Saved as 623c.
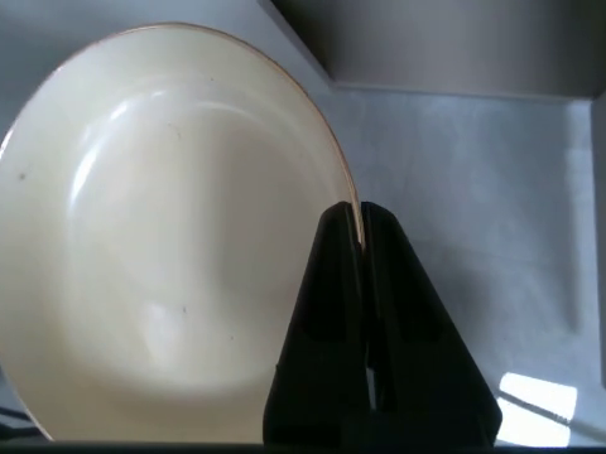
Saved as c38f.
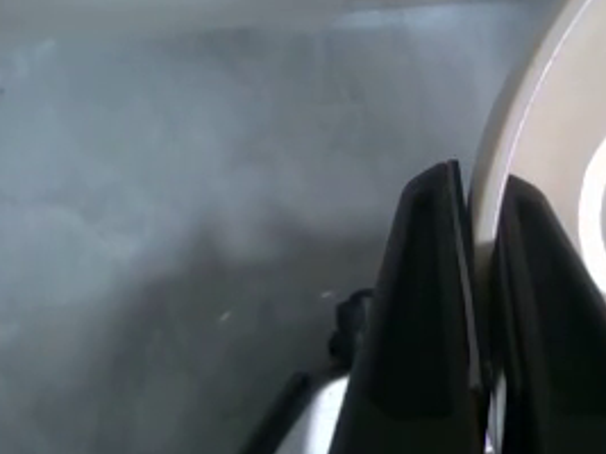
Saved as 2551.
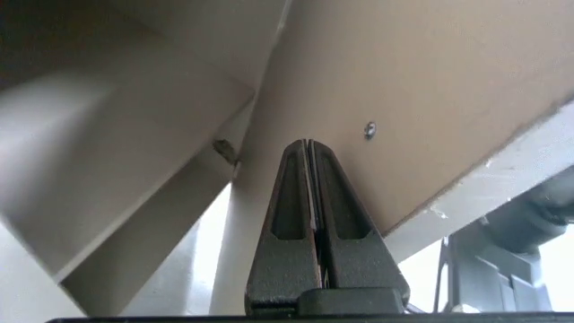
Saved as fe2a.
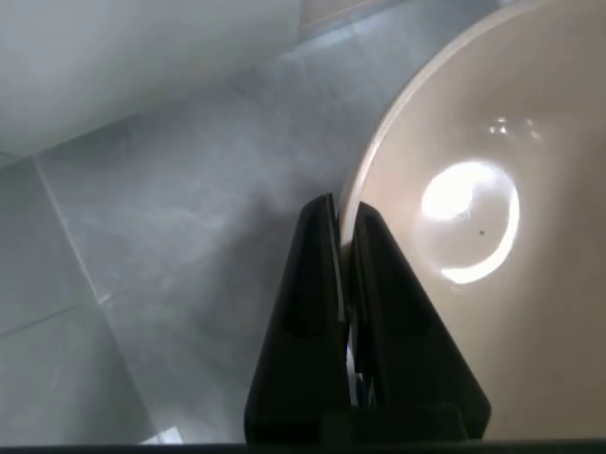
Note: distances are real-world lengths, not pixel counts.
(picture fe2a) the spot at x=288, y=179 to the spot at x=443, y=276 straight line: 530 millimetres
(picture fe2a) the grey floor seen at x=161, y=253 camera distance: 664 millimetres
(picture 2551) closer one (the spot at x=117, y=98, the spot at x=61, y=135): the spot at x=61, y=135
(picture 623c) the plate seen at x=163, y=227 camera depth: 160 millimetres
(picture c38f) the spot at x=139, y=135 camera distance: 750 millimetres
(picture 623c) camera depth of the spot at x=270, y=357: 147 millimetres
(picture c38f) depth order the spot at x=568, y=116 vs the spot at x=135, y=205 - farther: the spot at x=135, y=205
